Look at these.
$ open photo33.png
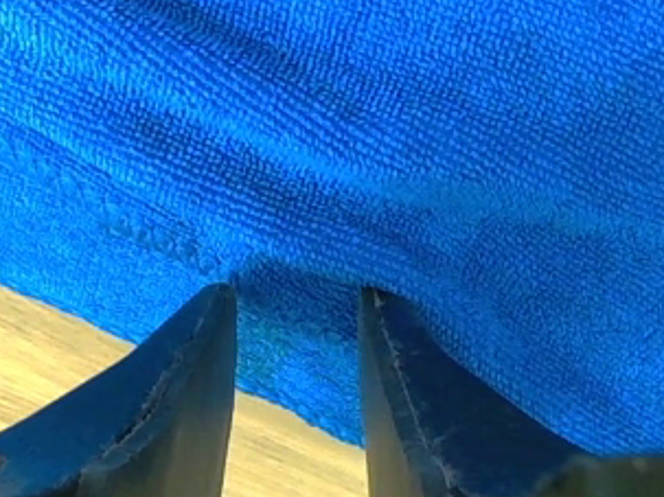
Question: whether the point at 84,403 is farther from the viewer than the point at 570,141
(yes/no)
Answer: no

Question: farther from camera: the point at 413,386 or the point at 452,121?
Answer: the point at 452,121

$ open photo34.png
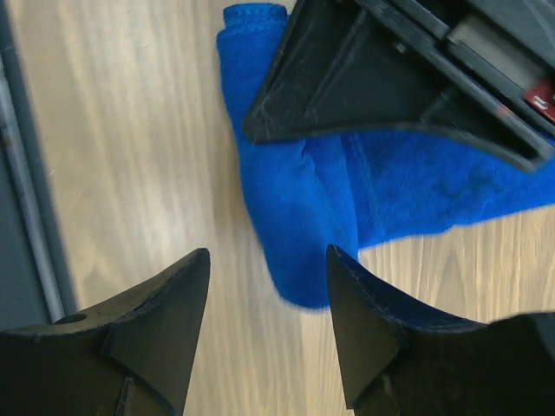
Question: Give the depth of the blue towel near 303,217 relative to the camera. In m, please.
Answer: about 0.169 m

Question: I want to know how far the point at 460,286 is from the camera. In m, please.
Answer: about 0.240 m

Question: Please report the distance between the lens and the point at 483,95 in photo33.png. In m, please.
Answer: about 0.119 m

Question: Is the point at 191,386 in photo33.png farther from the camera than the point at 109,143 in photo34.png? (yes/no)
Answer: no

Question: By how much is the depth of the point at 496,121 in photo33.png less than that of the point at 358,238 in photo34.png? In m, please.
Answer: 0.096 m

